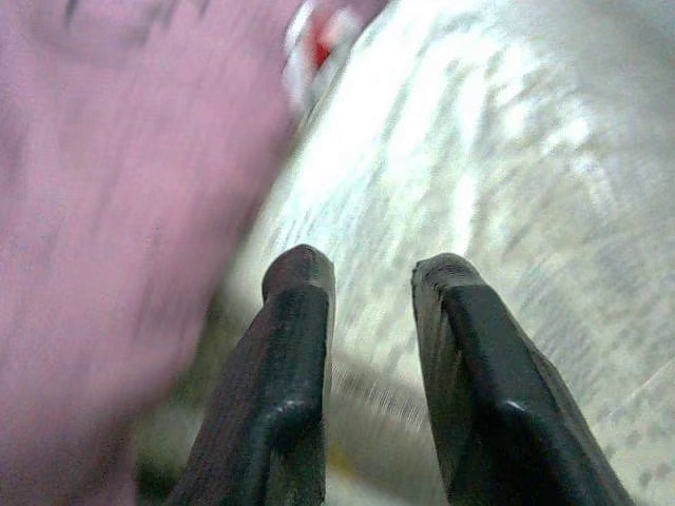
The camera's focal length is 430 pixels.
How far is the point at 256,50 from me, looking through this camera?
Estimated at 21 cm.
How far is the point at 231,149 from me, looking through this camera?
Estimated at 20 cm.
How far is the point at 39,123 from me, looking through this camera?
Estimated at 16 cm.
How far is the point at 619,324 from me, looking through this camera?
Estimated at 28 cm.
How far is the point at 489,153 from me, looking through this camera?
Estimated at 32 cm.
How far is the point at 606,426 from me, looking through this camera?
Estimated at 23 cm.
